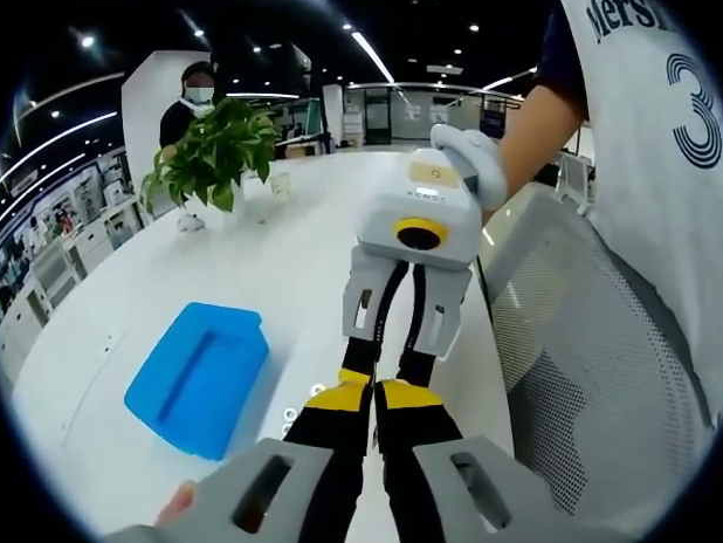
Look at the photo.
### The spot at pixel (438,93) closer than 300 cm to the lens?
nope

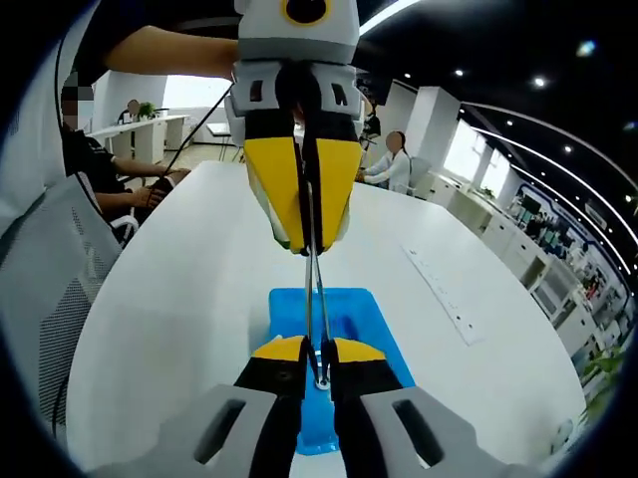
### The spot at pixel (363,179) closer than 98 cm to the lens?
nope

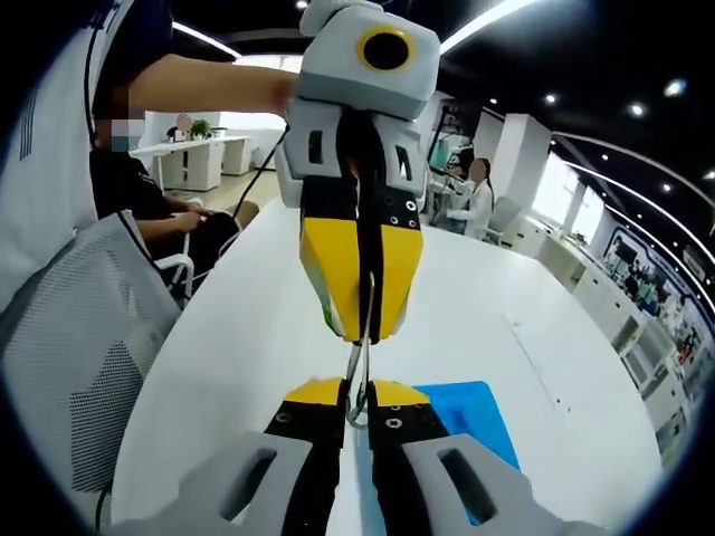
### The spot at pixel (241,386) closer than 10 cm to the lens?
nope

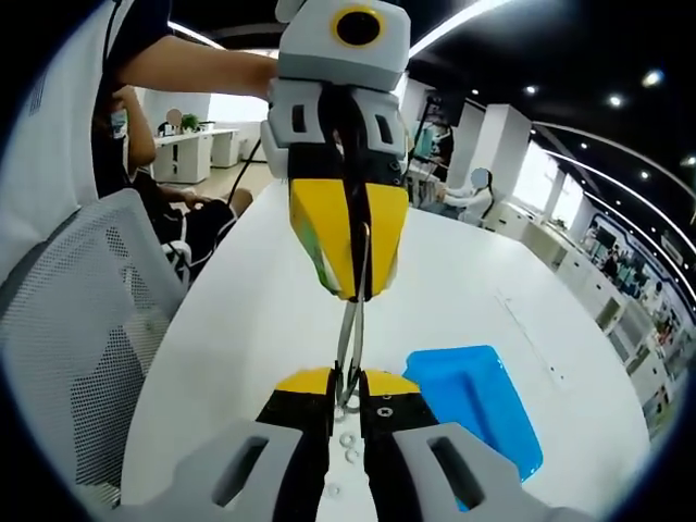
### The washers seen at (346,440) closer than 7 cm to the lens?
nope

